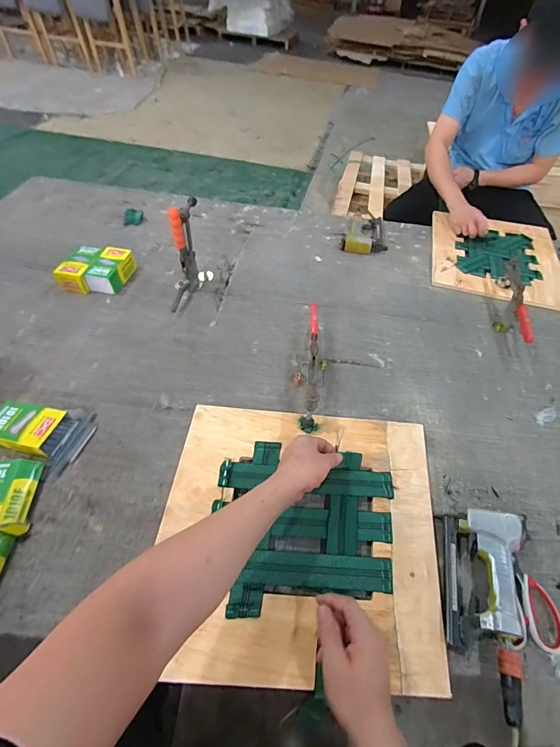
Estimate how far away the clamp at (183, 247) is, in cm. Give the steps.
Opposite edges: (181, 206), (183, 306)
Physical size ≈ 23.7 cm
Size in pixels = √((183 − 181)² + (306 − 206)²) = 100 px
Focal length ≈ 360 px
Distance from the camera = focal length × physical size / size in pixels = 360 × 23.7 / 100 = 85.3 cm
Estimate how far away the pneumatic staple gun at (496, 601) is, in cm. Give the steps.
Opposite edges: (510, 514), (515, 729)
Physical size ≈ 31.0 cm
Size in pixels = √((515 − 510)² + (729 − 514)²) = 215 px
Distance from the camera = focal length × physical size / size in pixels = 360 × 31.0 / 215 = 51.9 cm
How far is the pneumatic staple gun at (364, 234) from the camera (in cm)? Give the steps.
Opposite edges: (341, 246), (387, 246)
Physical size ≈ 14.8 cm
Size in pixels = 387 − 341 = 46 px
Distance from the camera = focal length × physical size / size in pixels = 360 × 14.8 / 46 = 115.8 cm
